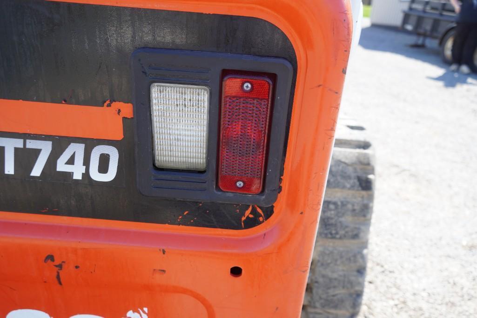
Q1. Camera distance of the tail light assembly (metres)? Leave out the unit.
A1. 0.838

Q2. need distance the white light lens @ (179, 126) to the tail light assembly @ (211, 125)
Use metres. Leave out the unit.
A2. 0.043

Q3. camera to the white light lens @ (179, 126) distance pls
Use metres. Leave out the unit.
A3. 0.845

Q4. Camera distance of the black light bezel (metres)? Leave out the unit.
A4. 0.814

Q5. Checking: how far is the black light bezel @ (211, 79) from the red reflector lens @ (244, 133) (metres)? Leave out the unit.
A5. 0.086

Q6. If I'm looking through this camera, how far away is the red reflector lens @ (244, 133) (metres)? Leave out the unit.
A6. 0.845

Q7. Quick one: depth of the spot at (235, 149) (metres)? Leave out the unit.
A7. 0.857

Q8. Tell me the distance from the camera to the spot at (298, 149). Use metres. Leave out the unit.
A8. 0.852

